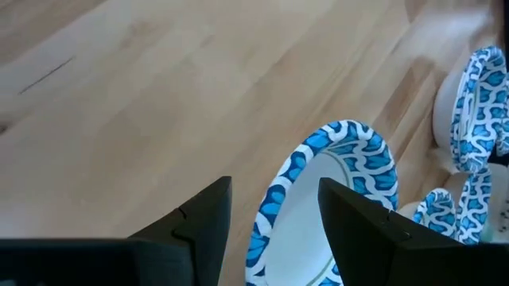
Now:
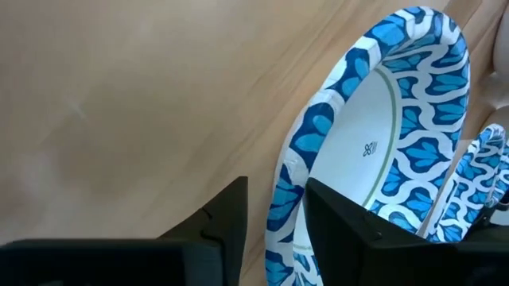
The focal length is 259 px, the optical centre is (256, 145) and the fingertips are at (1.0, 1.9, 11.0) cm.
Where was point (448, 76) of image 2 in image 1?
[375, 157]
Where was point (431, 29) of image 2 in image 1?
[348, 134]
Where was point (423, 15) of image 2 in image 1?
[340, 127]
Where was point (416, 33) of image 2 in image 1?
[337, 138]
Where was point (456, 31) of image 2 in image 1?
[369, 131]
